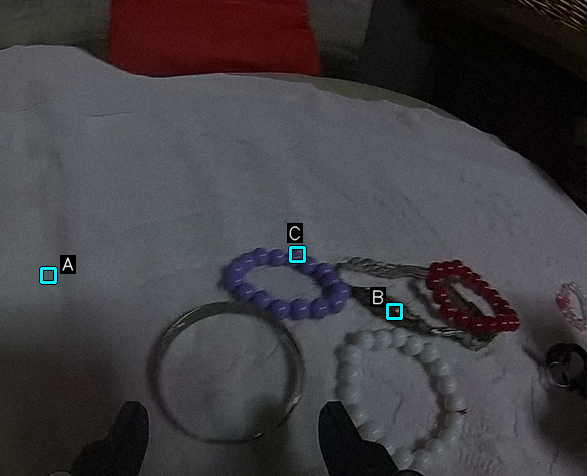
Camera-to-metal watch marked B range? 18.2cm
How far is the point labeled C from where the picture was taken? 20.1cm
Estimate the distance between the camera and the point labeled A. 16.6cm
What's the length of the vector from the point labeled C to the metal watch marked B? 6.0cm
